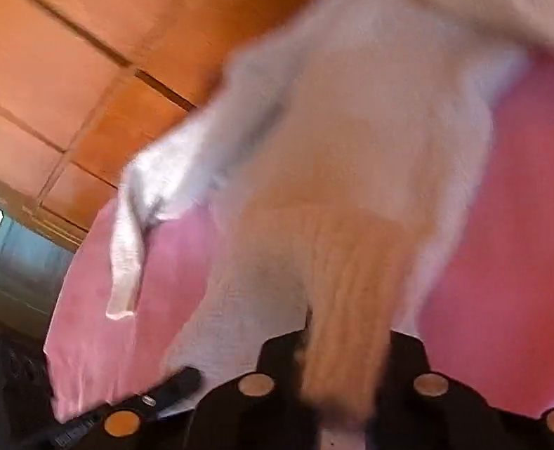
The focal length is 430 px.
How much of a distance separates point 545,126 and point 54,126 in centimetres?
96.5

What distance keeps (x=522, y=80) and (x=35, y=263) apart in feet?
11.732

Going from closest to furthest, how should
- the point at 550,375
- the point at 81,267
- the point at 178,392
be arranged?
the point at 550,375, the point at 178,392, the point at 81,267

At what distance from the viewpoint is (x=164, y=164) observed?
21.84 inches

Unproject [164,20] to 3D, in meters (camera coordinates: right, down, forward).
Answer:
(-0.185, -0.315, 0.616)

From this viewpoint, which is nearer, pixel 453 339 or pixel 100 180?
pixel 453 339

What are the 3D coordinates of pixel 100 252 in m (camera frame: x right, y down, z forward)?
(-0.332, 0.054, 0.775)

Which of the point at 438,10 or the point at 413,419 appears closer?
the point at 413,419

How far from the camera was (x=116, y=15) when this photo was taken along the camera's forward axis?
618 mm

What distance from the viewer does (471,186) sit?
221 mm

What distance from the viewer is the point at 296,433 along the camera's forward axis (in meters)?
0.078

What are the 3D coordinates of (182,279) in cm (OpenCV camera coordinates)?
(-10.6, 6.0, 47.7)

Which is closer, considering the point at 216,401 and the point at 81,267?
the point at 216,401

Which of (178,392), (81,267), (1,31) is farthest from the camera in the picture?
(81,267)

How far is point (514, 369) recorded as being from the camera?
0.160 m

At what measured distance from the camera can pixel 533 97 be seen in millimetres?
219

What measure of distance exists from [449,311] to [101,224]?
0.808 metres

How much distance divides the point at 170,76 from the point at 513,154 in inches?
25.12

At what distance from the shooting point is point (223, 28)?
24.27 inches

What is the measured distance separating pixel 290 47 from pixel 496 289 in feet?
0.956

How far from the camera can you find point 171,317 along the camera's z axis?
1.497 ft

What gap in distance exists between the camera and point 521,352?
6.36 inches

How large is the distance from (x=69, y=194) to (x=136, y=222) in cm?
68.2
